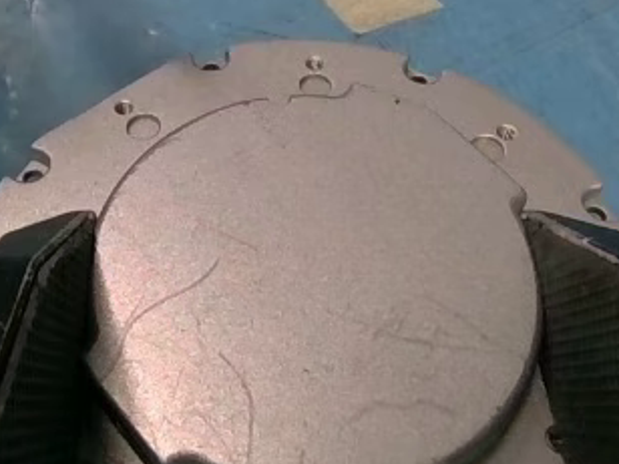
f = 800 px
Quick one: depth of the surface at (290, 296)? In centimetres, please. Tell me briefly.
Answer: Seen from the camera, the surface at (290, 296) lies at a depth of 9.4 cm.
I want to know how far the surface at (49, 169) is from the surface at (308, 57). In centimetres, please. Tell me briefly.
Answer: The Euclidean distance from the surface at (49, 169) to the surface at (308, 57) measures 4.4 cm.
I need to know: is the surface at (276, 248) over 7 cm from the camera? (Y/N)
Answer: Y
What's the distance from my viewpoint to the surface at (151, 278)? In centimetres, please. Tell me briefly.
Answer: In camera coordinates, the surface at (151, 278) has a depth of 9.4 cm.
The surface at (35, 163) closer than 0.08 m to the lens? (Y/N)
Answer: N
